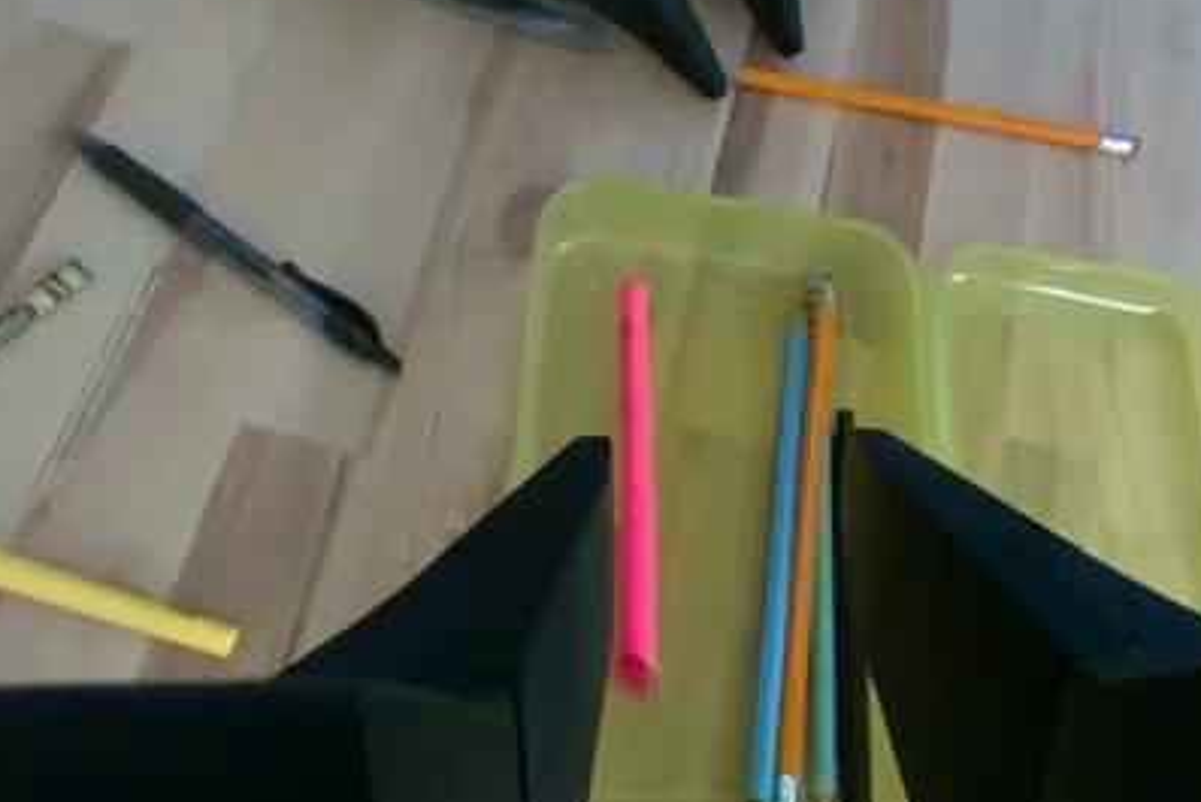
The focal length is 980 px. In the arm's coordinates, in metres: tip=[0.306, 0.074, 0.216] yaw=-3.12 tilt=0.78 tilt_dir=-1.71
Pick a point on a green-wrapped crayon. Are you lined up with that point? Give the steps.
Green-wrapped crayon: at (65, 282)
Going straight down, the gripper lands at: (556, 635)
Gap right in the image ≈ -0.166 m
Gap up in the image ≈ 0.107 m
Image right, in the arm's axes = (cos(yaw), sin(yaw)) = (cos(-3.12), sin(-3.12)) = (-1.000, -0.022)
Image up, in the arm's axes = (-sin(yaw), cos(yaw)) = (0.022, -1.000)
Move = gap right * image right + gap up * image up = -0.166 * (-1.000, -0.022) + 0.107 * (0.022, -1.000) = (0.168, -0.103) m
Target = tip + move = (0.306, 0.074) + (0.168, -0.103) = (0.474, -0.029) m
Length of the move = sqrt(0.168^2 + (-0.103)^2) = 0.197 m
Lined up (within 0.02 m)? 0.197 >= 0.02, so no
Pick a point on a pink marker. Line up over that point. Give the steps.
Pink marker: at (636, 376)
Going straight down, the gripper lands at: (556, 635)
Gap right in the image ≈ 0.024 m
Gap up in the image ≈ 0.084 m
Image right, in the arm's axes = (cos(yaw), sin(yaw)) = (cos(-3.12), sin(-3.12)) = (-1.000, -0.022)
Image up, in the arm's axes = (-sin(yaw), cos(yaw)) = (0.022, -1.000)
Move = gap right * image right + gap up * image up = 0.024 * (-1.000, -0.022) + 0.084 * (0.022, -1.000) = (-0.022, -0.085) m
Target = tip + move = (0.306, 0.074) + (-0.022, -0.085) = (0.284, -0.011) m
Length of the move = sqrt((-0.022)^2 + (-0.085)^2) = 0.088 m
Lined up already (within 0.02 m)? 0.088 >= 0.02, so no
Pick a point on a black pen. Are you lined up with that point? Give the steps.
Black pen: at (343, 319)
Going straight down, the gripper lands at: (556, 635)
Gap right in the image ≈ -0.076 m
Gap up in the image ≈ 0.101 m
Image right, in the arm's axes = (cos(yaw), sin(yaw)) = (cos(-3.12), sin(-3.12)) = (-1.000, -0.022)
Image up, in the arm's axes = (-sin(yaw), cos(yaw)) = (0.022, -1.000)
Move = gap right * image right + gap up * image up = -0.076 * (-1.000, -0.022) + 0.101 * (0.022, -1.000) = (0.078, -0.099) m
Target = tip + move = (0.306, 0.074) + (0.078, -0.099) = (0.384, -0.025) m
Length of the move = sqrt(0.078^2 + (-0.099)^2) = 0.126 m
Lined up (within 0.02 m)? 0.126 >= 0.02, so no
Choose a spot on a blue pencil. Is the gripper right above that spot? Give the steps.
Blue pencil: at (800, 331)
Going straight down, the gripper lands at: (556, 635)
Gap right in the image ≈ 0.086 m
Gap up in the image ≈ 0.107 m
Image right, in the arm's axes = (cos(yaw), sin(yaw)) = (cos(-3.12), sin(-3.12)) = (-1.000, -0.022)
Image up, in the arm's axes = (-sin(yaw), cos(yaw)) = (0.022, -1.000)
Move = gap right * image right + gap up * image up = 0.086 * (-1.000, -0.022) + 0.107 * (0.022, -1.000) = (-0.084, -0.109) m
Target = tip + move = (0.306, 0.074) + (-0.084, -0.109) = (0.222, -0.035) m
Length of the move = sqrt((-0.084)^2 + (-0.109)^2) = 0.138 m
Lined up (within 0.02 m)? 0.138 >= 0.02, so no
